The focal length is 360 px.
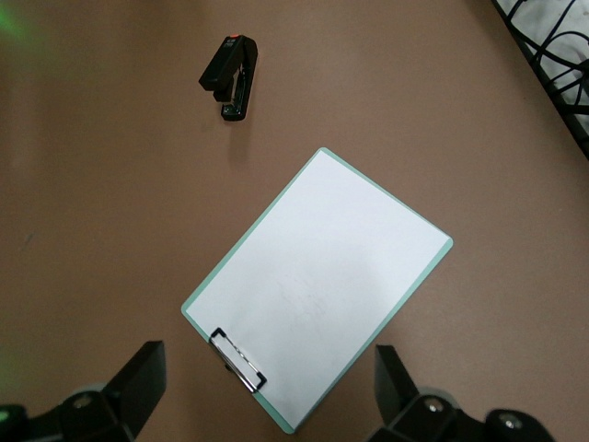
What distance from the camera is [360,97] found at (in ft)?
1.705

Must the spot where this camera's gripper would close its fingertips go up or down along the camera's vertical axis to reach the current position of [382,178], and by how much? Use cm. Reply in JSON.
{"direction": "up", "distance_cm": 11.9}

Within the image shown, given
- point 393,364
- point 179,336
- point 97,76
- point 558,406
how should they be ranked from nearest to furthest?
1. point 393,364
2. point 558,406
3. point 179,336
4. point 97,76

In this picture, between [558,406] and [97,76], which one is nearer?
[558,406]

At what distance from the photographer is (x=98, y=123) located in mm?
641

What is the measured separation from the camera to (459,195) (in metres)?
0.447

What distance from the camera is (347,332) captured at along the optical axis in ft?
1.426

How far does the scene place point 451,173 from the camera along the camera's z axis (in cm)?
45.7

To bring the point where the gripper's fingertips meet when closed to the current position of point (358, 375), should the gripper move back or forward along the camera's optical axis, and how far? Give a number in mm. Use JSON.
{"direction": "forward", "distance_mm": 258}

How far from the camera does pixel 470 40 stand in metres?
0.500

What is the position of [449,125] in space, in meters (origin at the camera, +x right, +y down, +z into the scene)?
(0.205, -0.130, 0.475)

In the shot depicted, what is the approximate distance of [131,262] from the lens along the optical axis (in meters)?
0.544

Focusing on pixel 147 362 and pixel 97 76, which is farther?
pixel 97 76

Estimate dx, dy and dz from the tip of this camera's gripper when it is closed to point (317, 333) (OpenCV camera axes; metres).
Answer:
(0.036, 0.079, 0.280)

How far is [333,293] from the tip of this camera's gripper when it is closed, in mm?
295

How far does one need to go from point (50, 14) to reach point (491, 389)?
1.051 meters

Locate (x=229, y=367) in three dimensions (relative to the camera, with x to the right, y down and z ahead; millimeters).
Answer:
(-87, 188, 459)

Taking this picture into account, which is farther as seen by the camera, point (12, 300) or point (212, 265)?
point (12, 300)

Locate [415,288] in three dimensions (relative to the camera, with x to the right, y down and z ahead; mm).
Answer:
(143, 80, 429)

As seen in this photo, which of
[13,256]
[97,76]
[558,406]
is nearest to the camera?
[558,406]

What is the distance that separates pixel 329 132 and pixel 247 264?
0.223 metres

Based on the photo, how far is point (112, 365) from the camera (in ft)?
1.661

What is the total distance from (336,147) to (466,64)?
0.698 feet

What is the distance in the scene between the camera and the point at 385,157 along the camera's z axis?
48.5 centimetres

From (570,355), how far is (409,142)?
0.305 m

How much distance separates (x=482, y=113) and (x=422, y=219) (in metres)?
0.166

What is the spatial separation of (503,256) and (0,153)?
880 millimetres
